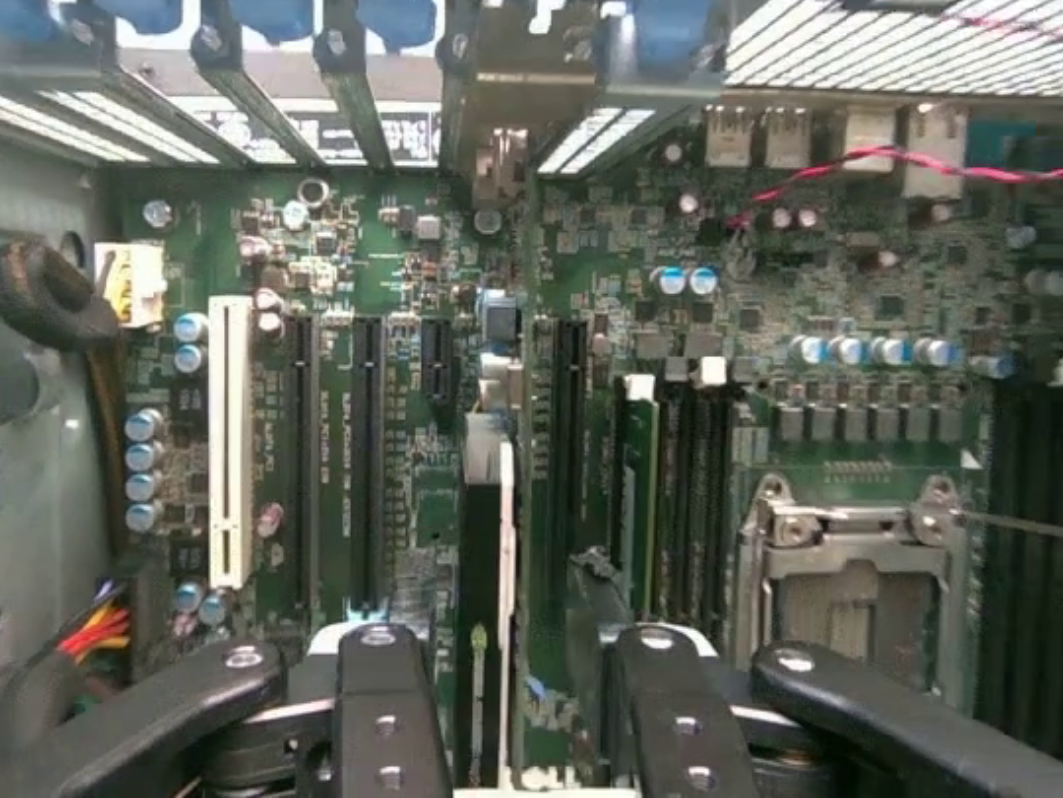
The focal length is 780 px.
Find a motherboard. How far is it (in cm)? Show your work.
Pixel: (733, 363)
Endpoints: (131, 500), (994, 404)
Size in the image = sqrt((994 - 131)^2 + (500 - 404)^2) = 868 px
True size: about 27.3 cm
Depth = focal length * true size / size in the image = 780 * 27.3 / 868 = 24.5 cm
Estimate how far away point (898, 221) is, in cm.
24.3
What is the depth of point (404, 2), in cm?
11.7
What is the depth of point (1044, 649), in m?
0.253
